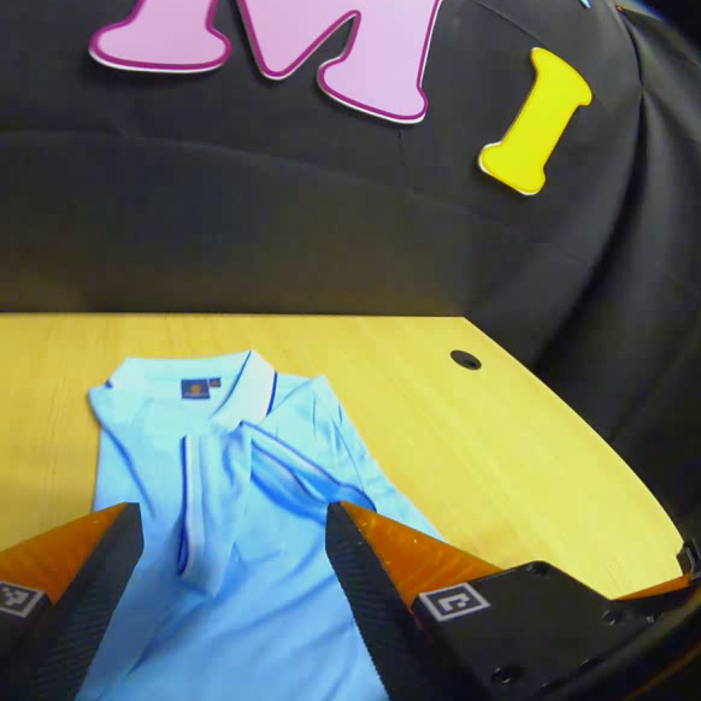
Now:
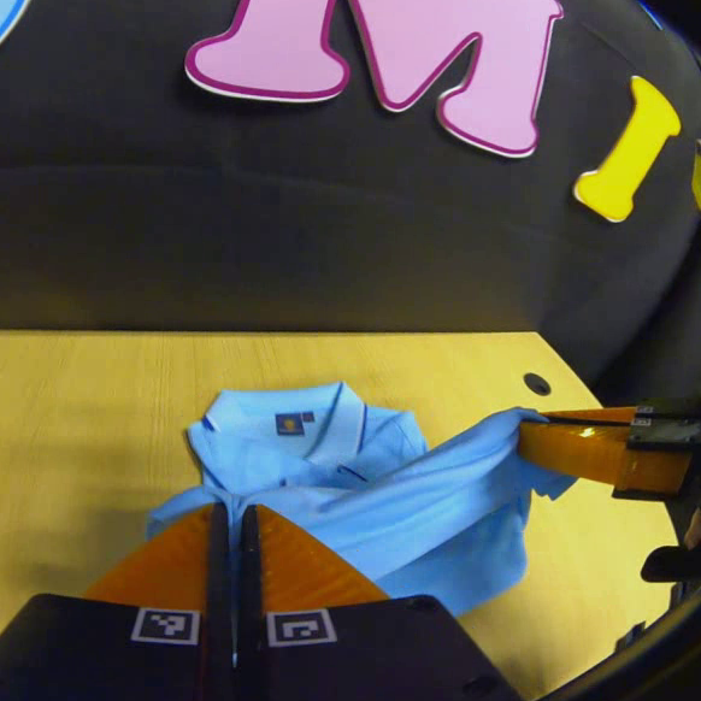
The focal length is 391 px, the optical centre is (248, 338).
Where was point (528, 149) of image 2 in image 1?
[418, 116]
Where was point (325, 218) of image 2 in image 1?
[220, 183]
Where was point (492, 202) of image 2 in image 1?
[389, 169]
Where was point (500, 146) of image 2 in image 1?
[388, 112]
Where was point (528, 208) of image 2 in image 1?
[430, 179]
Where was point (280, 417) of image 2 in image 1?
[185, 382]
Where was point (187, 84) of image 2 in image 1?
[90, 61]
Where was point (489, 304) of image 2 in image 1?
[406, 280]
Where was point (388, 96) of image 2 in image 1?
[268, 66]
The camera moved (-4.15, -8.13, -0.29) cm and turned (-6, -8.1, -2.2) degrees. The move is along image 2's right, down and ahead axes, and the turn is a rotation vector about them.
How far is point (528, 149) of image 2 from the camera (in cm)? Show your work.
In image 1: (418, 116)
Lens distortion: too large to triangulate
Depth by eye ≈ 27.5 cm
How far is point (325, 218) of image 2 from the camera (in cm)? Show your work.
In image 1: (220, 183)
Lens distortion: too large to triangulate
Depth by eye ≈ 33.0 cm
